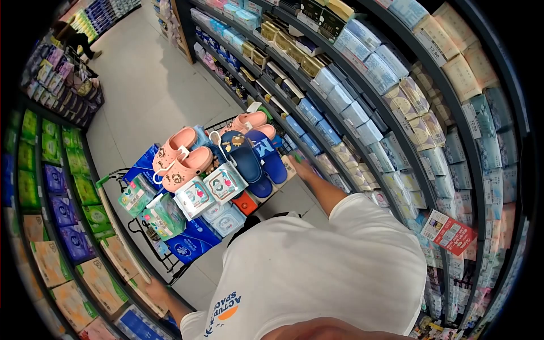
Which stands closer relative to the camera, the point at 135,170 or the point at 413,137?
the point at 413,137

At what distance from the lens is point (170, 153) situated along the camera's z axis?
1.686ft

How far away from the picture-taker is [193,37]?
3.813ft

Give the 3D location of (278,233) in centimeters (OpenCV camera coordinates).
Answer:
(2.4, 13.3, 39.2)

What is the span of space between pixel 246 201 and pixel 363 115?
1.897 feet

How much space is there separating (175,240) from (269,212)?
4.310ft

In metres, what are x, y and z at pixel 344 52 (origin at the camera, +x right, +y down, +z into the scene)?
(0.250, -0.408, 0.422)

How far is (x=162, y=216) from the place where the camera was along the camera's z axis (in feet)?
1.56

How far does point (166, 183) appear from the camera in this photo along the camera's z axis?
516mm

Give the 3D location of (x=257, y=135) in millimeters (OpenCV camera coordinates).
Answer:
(-42, -161, 675)

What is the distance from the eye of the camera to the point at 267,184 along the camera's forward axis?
676 millimetres

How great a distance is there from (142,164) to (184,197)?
0.25 metres

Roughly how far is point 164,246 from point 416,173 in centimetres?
98.6

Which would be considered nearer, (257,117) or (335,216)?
(335,216)

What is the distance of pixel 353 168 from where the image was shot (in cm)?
87.6

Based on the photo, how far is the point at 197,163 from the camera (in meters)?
0.55

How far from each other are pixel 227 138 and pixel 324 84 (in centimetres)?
45.4

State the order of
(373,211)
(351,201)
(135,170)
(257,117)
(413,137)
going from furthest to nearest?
(257,117), (135,170), (413,137), (351,201), (373,211)

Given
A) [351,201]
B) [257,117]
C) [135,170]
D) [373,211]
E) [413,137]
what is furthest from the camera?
[257,117]

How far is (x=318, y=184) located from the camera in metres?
0.53

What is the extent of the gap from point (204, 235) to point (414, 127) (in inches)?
32.19

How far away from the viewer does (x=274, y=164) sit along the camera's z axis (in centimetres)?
67.1

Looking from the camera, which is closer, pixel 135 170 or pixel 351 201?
pixel 351 201
